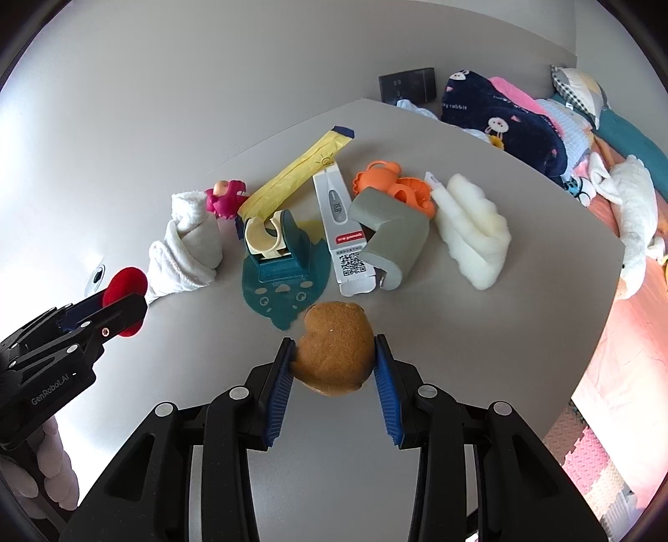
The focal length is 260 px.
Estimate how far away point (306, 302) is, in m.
0.19
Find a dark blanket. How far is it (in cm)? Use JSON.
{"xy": [471, 102], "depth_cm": 37.9}
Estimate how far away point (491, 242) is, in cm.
13.3
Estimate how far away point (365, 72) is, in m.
0.36
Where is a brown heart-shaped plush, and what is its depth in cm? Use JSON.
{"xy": [335, 358], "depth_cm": 10.2}
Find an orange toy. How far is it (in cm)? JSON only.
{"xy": [413, 192], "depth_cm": 19.7}
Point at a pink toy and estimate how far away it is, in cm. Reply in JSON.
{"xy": [226, 196], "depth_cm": 24.2}
